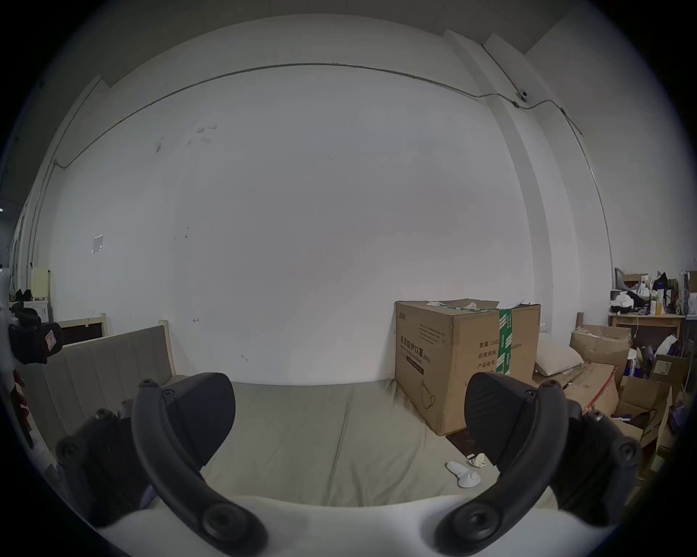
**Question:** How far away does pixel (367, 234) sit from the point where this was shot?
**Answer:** 1.226 meters

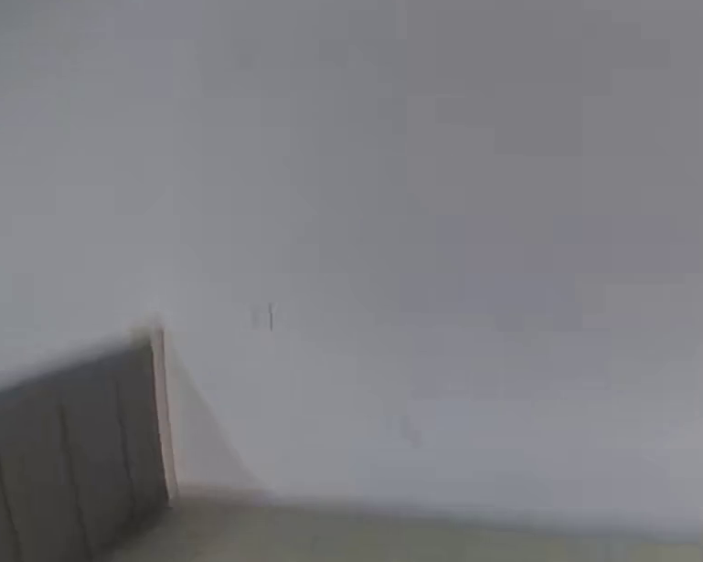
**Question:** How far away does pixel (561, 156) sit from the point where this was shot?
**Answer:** 0.973 meters

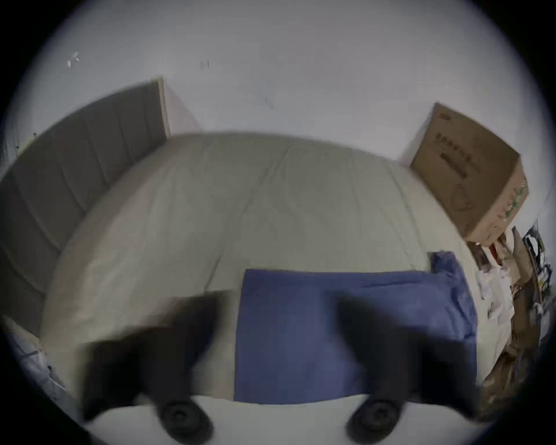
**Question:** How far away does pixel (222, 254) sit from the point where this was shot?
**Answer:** 0.287 meters

